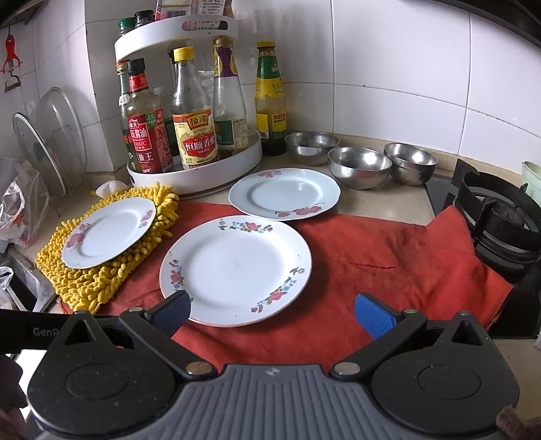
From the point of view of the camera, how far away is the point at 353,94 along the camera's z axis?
0.485m

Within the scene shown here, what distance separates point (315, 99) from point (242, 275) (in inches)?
17.98

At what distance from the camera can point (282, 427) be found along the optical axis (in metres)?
0.038

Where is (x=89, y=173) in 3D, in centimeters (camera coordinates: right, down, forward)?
(-46.5, -15.2, 50.4)

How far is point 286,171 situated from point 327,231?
0.181 meters

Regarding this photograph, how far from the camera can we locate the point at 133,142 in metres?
0.366

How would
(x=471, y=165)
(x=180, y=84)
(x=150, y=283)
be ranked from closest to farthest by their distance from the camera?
(x=150, y=283) → (x=180, y=84) → (x=471, y=165)

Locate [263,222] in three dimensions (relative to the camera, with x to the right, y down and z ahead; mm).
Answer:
(-11, -15, 332)

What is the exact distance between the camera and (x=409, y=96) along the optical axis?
0.440 metres

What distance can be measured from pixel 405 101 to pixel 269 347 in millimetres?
552

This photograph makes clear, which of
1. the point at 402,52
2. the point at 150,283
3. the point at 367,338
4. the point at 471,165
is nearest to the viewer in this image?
the point at 367,338

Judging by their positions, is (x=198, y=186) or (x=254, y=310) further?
(x=198, y=186)

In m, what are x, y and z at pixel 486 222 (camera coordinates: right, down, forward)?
(0.304, -0.015, 0.260)

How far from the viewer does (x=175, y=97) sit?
32.5 centimetres

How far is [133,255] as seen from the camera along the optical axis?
0.297 m

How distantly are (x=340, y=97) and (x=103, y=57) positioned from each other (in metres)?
0.545

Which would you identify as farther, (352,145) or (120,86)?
(352,145)

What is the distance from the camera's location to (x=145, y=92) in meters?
0.328

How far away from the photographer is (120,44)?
0.906 feet

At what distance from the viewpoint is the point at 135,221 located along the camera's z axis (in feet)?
1.144

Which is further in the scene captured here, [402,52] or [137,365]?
[402,52]

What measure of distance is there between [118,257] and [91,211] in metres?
0.199

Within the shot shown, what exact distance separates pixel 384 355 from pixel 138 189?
1.514 feet
